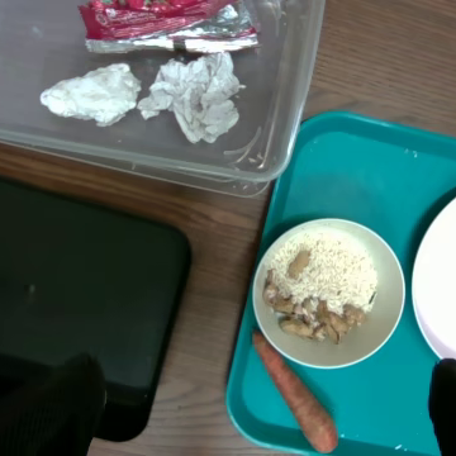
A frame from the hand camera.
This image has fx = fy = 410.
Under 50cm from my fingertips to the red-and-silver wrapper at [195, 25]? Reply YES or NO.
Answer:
YES
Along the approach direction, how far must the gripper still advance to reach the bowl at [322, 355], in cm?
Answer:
18.8
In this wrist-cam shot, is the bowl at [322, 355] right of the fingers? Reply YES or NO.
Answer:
YES
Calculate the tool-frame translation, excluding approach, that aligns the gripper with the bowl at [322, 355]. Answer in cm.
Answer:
right by 4.4, then down by 17.0
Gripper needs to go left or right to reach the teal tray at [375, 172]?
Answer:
right
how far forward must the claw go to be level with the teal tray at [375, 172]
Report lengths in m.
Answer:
0.275
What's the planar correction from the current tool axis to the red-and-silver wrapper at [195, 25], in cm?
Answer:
left by 5.5, then up by 7.4
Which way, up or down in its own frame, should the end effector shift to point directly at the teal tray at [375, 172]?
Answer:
down
